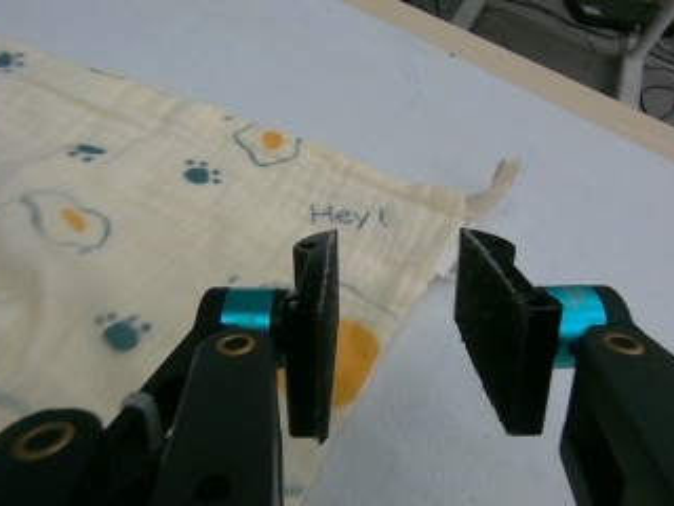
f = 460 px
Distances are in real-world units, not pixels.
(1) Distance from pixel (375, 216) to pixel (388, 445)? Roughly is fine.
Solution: 10cm
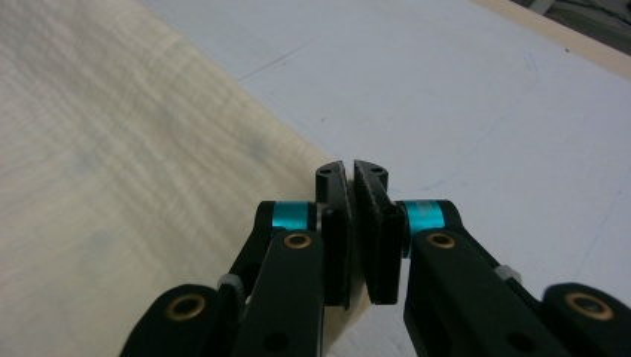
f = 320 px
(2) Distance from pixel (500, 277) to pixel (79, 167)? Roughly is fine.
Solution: 19cm
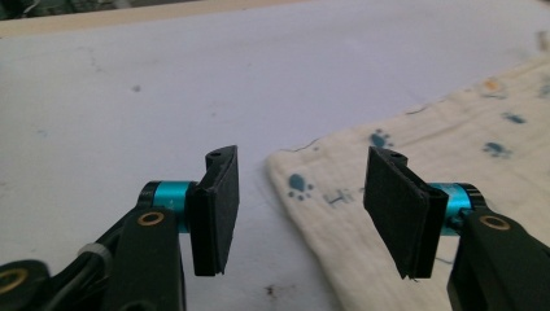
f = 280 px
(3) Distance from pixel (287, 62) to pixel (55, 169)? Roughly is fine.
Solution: 17cm
